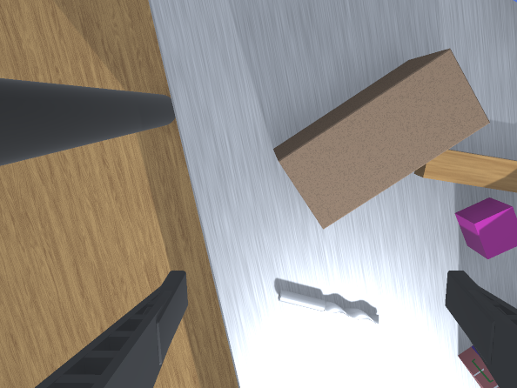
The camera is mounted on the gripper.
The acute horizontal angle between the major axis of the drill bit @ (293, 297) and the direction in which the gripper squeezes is 17°.
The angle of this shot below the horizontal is 78°.
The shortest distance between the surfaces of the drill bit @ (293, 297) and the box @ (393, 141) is 8.4 centimeters.
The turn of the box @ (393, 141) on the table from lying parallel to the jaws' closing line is 33°.
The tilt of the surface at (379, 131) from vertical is 90°.
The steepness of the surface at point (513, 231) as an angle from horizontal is 0°.
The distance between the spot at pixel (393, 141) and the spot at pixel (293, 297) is 17.7 centimeters.
